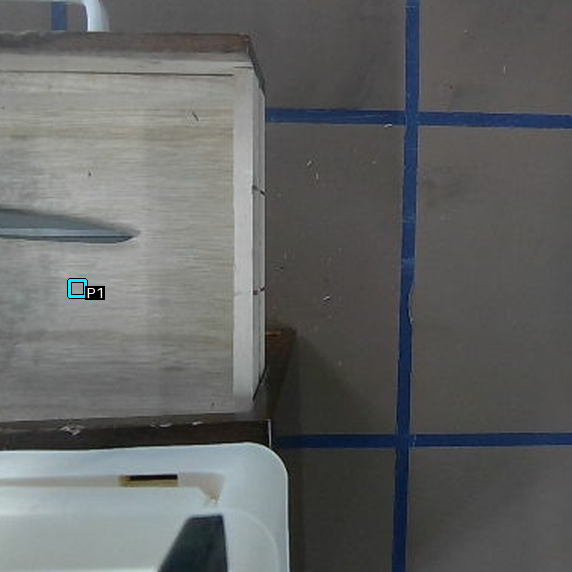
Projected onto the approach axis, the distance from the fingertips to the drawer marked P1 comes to 218 mm.
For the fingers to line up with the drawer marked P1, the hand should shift 177 mm left.
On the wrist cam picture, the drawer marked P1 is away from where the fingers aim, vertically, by 28 mm up.
